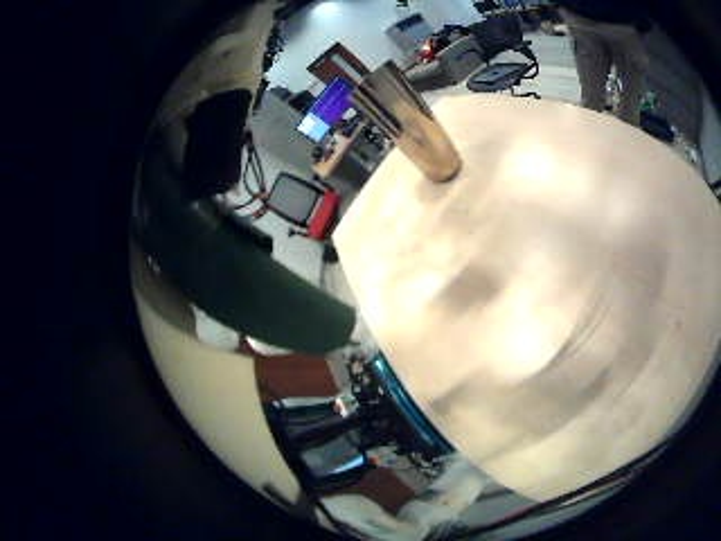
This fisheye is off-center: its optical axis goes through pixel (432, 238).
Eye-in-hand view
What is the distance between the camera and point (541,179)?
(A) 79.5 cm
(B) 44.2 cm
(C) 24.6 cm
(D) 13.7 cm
C
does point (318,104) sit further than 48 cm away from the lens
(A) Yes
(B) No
A
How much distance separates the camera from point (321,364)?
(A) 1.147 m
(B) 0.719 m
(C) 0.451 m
A
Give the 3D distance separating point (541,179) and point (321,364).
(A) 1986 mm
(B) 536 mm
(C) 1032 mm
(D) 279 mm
A
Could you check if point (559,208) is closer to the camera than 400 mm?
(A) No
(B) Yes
B
